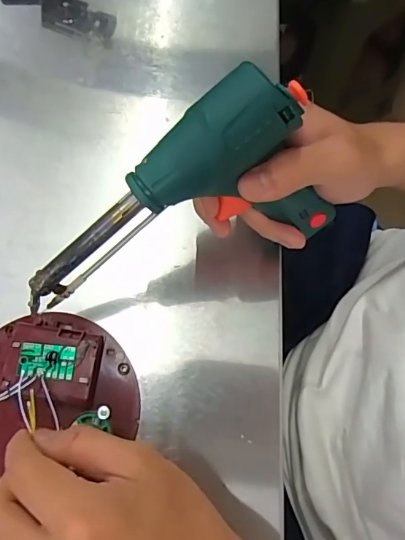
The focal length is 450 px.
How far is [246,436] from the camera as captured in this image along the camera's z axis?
74.6 centimetres

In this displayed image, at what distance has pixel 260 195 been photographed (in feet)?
0.78

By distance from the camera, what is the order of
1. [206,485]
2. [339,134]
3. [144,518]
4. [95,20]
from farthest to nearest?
[95,20], [206,485], [339,134], [144,518]

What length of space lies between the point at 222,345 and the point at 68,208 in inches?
19.52

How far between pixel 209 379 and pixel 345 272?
40.3 cm

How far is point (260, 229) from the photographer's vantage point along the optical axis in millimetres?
296

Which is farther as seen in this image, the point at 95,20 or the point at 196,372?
the point at 196,372

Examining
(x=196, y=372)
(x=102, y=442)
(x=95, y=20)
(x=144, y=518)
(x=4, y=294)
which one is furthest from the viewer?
(x=196, y=372)

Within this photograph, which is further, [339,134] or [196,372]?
[196,372]

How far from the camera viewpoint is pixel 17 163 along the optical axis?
0.35 metres

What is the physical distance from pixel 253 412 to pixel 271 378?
63 mm

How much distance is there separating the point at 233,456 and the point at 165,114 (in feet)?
1.84

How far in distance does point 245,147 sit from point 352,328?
8.15 inches

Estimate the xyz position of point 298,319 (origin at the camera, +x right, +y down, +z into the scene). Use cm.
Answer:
(8.8, 4.6, 43.4)

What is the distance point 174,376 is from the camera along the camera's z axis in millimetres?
760

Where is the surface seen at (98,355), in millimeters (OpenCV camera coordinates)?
(-69, 55, 289)

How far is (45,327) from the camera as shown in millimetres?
296

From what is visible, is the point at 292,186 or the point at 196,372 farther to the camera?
the point at 196,372

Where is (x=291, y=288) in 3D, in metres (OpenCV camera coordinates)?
(0.082, 0.017, 0.435)

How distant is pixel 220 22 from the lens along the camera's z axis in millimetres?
432

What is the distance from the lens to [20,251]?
1.084 feet

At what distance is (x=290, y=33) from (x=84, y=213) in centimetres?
74.9

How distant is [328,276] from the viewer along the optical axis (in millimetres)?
433
